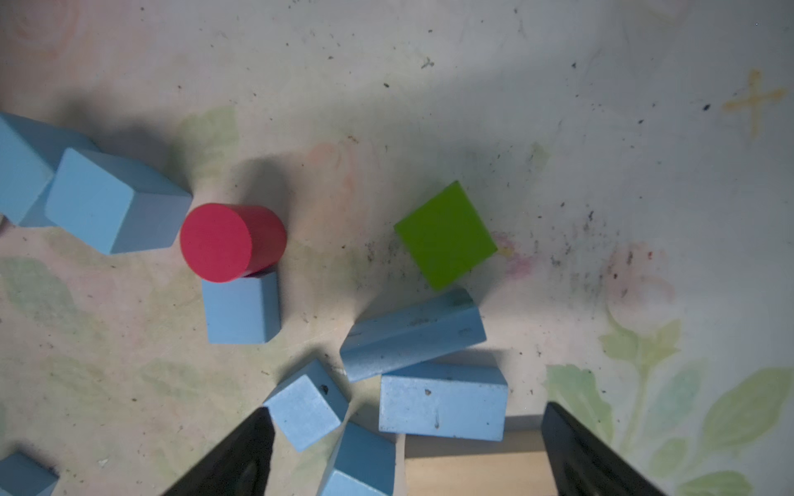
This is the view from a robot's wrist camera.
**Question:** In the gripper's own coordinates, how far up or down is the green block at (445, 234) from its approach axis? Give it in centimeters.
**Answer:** The TCP, moving up or down in the gripper's frame to center on the green block at (445, 234), needs to go 4.7 cm up.

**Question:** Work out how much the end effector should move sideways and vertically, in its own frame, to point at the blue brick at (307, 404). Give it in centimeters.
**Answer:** To line the gripper up with the blue brick at (307, 404) in its own frame, it should move 4.6 cm left and 3.2 cm down.

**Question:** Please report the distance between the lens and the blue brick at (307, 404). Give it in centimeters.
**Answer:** From where the picture was taken, the blue brick at (307, 404) is about 13.5 cm away.

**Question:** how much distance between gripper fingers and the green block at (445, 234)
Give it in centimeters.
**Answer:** From the fingertips, the distance to the green block at (445, 234) comes to 6.2 cm.

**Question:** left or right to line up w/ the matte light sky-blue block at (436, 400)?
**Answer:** Relative to the end effector, the matte light sky-blue block at (436, 400) falls on the right.

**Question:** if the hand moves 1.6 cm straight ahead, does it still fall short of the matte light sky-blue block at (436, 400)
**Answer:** yes

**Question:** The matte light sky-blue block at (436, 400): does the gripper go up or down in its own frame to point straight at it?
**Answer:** To aim directly at the matte light sky-blue block at (436, 400), the end effector must shift, in its own frame, down.

